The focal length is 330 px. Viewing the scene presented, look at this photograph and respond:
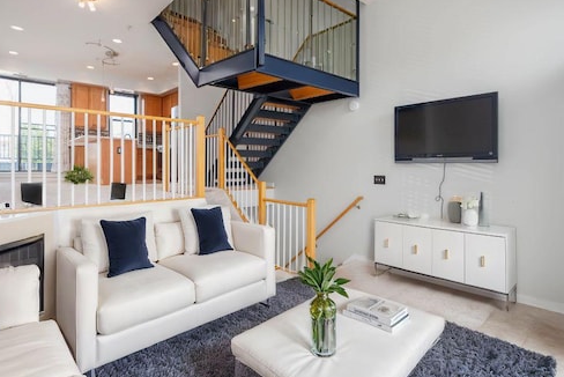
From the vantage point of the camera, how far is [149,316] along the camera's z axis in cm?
207

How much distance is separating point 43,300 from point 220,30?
3.53 m

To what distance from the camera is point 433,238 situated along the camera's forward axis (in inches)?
134

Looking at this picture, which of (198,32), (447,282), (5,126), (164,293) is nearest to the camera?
(164,293)

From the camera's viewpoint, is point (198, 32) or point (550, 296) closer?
point (550, 296)

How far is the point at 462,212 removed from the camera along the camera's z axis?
3.45 m

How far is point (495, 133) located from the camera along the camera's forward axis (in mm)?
3284

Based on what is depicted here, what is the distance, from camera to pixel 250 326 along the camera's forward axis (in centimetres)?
260

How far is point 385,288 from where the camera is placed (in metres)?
3.57

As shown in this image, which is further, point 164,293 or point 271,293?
point 271,293

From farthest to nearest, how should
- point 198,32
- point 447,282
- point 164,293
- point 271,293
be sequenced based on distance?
point 198,32, point 447,282, point 271,293, point 164,293

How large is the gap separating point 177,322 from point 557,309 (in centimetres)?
324

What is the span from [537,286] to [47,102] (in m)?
9.32

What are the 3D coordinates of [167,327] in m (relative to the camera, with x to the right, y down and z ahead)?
(-0.77, 0.92, 2.19)

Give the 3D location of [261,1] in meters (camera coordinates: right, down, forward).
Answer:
(-0.21, -1.87, 3.18)

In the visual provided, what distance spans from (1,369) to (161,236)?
1571 mm

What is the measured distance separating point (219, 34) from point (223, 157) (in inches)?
66.4

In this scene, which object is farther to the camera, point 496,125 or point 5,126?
point 5,126

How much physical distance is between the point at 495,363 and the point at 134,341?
7.37ft

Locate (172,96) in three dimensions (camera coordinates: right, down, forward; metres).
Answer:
(-2.99, -2.51, 8.61)

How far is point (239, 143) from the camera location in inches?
203

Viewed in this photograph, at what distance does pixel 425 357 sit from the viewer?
2.25 meters

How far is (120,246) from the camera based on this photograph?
235 cm
